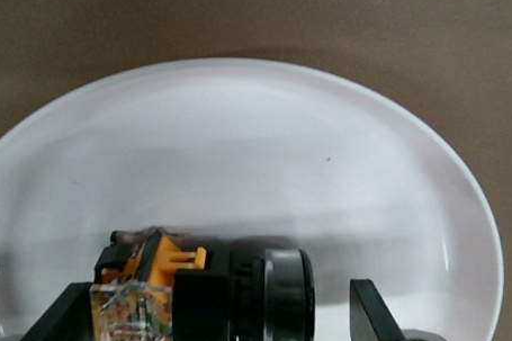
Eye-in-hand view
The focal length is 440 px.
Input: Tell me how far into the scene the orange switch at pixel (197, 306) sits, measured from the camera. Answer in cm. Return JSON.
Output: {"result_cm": 12.6}
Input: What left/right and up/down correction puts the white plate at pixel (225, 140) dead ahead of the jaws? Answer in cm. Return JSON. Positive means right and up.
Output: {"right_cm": 0.3, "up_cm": 5.9}
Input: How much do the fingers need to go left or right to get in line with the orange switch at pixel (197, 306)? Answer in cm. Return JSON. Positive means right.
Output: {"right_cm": -0.5}
